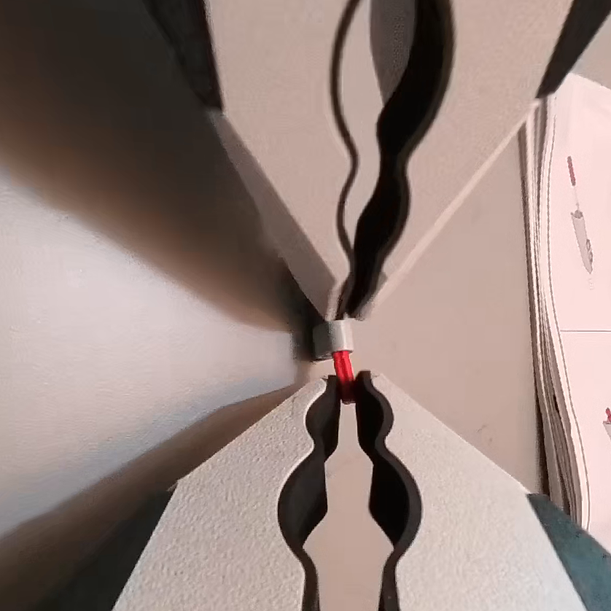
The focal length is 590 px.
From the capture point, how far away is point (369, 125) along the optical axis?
0.190 m

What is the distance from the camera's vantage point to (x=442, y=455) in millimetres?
98

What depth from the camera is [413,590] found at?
7.0 cm

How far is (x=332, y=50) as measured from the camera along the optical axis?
0.105 meters

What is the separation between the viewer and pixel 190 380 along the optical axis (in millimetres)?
143

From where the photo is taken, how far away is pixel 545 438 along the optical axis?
22.1 cm

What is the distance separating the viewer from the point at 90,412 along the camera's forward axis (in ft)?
0.420

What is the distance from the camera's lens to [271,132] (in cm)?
11.1
